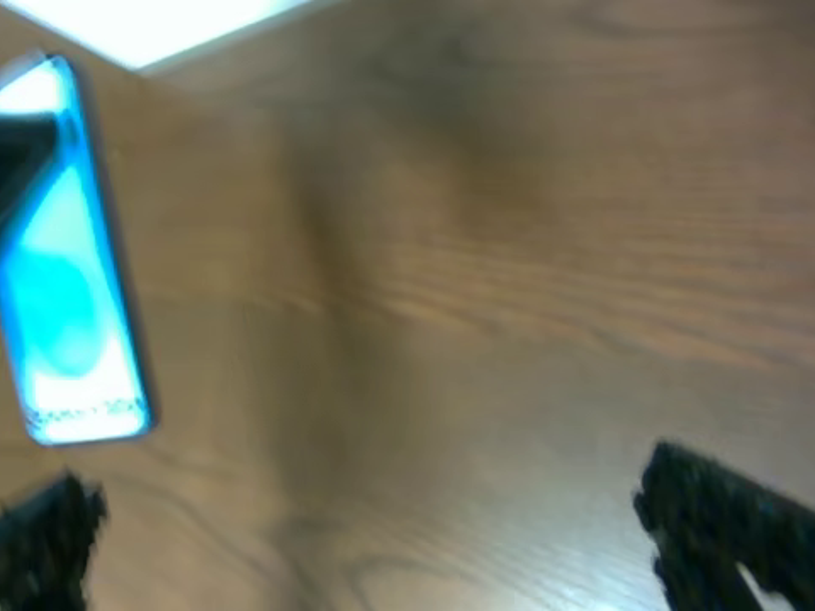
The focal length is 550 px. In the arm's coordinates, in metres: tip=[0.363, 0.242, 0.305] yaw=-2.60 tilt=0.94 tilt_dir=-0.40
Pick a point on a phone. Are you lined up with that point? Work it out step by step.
Phone: pixel (58, 274)
Spot straight below the gripper: (678, 477)
Gap right in the image ≈ -0.168 m
Gap up in the image ≈ 0.084 m
Image right, in the arm's axes = (cos(yaw), sin(yaw)) = (cos(-2.60), sin(-2.60)) = (-0.857, -0.516)
Image up, in the arm's axes = (-sin(yaw), cos(yaw)) = (0.516, -0.857)
Move = gap right × image right + gap up × image up = -0.168 × (-0.857, -0.516) + 0.084 × (0.516, -0.857) = (0.187, 0.015) m
Goal = tip + move = (0.363, 0.242) + (0.187, 0.015) = (0.550, 0.257) m
Distance to move = √(0.187² + 0.015²) = 0.188 m
Lined up (within 0.02 m)? 0.188 ≥ 0.02, so no
